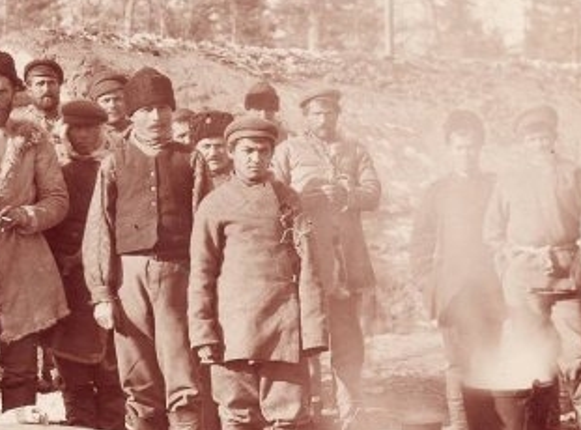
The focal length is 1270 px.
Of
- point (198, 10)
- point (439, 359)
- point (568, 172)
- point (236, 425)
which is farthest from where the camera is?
point (439, 359)

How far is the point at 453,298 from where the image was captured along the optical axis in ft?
20.6

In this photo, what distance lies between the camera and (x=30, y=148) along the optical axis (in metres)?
5.28

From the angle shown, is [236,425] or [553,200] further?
[553,200]

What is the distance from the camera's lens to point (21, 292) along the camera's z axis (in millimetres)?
5258

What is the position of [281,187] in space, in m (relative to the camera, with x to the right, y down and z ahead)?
(-0.04, -0.12, 5.46)

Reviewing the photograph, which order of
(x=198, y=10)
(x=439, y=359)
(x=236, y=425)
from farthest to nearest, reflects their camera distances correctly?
(x=439, y=359) → (x=236, y=425) → (x=198, y=10)

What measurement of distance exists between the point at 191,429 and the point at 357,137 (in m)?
1.83

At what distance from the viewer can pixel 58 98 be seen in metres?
5.39

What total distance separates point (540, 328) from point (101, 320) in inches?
89.1

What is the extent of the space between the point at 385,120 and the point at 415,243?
2.12 ft

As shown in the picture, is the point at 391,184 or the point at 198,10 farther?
the point at 391,184

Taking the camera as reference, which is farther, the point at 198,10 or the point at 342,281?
the point at 342,281

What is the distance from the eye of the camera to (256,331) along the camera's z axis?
521 centimetres

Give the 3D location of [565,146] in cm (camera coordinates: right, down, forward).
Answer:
(135, -33, 628)

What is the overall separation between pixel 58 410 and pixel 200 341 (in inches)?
32.4

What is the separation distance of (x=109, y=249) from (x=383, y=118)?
1620 millimetres

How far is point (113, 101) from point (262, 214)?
95 cm

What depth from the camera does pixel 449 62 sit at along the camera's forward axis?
538 cm

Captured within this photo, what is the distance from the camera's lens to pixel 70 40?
471 cm

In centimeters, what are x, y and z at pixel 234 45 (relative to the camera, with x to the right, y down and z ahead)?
(-19, -59, 442)

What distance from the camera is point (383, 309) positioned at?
8.33 metres

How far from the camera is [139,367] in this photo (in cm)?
553
